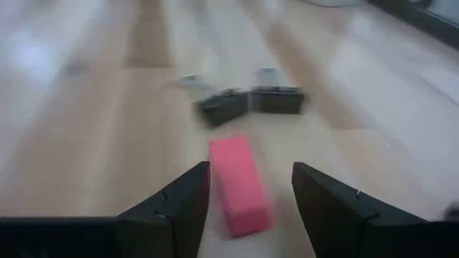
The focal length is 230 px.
The lateral and vertical move bringing the gripper in line with the pink eraser located at 240,184 is 0.006 m to the left and 0.007 m down.
From the lens, the pink eraser located at 240,184 is about 0.109 m away.
